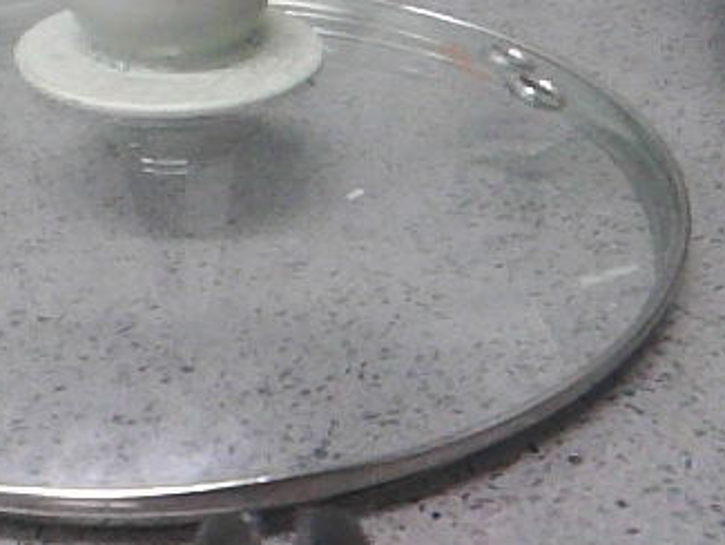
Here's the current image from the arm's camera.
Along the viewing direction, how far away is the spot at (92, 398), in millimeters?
208
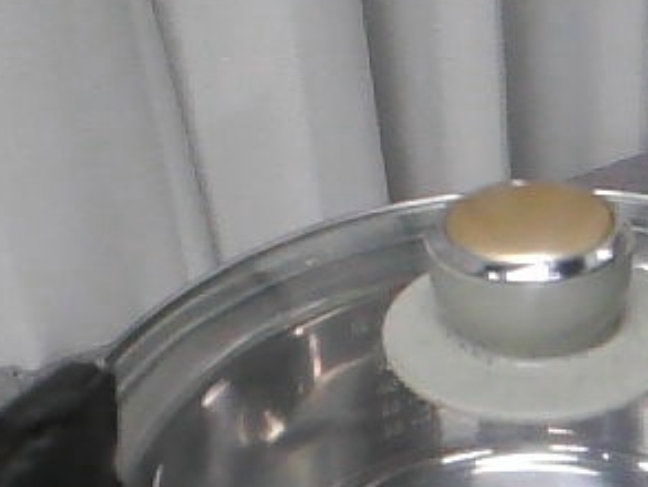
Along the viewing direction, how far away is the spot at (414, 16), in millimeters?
646
